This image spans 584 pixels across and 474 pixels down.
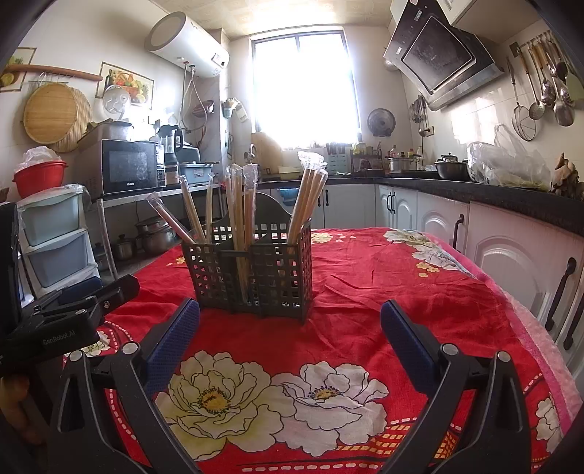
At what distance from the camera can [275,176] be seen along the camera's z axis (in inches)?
84.31

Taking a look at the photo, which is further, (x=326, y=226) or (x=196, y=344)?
(x=326, y=226)

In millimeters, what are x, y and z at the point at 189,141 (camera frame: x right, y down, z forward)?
(-984, -960, 1872)

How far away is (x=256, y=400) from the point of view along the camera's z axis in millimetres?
159

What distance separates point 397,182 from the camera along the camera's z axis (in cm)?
100.9

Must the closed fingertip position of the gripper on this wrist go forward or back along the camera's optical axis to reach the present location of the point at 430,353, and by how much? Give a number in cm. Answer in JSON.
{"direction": "back", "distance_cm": 6.7}

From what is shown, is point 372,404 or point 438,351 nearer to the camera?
point 438,351

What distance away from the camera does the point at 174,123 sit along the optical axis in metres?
1.61

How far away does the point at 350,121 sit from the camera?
6.778 ft

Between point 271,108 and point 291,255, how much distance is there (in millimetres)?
2429

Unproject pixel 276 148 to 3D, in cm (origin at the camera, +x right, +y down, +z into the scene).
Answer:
(-14.0, -94.9, 219.3)

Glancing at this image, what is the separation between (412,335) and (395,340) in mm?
15

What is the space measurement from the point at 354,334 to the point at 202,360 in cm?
17.3

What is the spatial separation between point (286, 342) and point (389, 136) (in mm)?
2284

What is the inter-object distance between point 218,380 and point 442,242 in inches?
23.75

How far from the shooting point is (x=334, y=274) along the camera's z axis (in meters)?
0.39

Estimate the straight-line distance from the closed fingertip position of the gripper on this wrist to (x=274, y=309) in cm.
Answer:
17.0

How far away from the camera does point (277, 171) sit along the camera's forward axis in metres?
2.18

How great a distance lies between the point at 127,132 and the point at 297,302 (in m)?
1.15

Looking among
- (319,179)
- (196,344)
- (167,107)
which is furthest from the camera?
(167,107)

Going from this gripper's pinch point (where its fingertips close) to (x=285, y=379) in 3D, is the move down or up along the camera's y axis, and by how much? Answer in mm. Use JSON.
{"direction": "down", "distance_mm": 97}

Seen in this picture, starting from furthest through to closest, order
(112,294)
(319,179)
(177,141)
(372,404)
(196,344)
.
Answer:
(177,141)
(319,179)
(196,344)
(372,404)
(112,294)

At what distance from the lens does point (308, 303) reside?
29.8 cm

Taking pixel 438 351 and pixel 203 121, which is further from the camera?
pixel 203 121

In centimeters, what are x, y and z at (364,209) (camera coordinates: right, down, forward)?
(57.6, -23.4, 166.9)

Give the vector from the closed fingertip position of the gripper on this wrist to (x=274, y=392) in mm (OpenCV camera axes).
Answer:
(-16, 101, 39)

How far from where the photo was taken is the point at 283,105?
7.054 ft
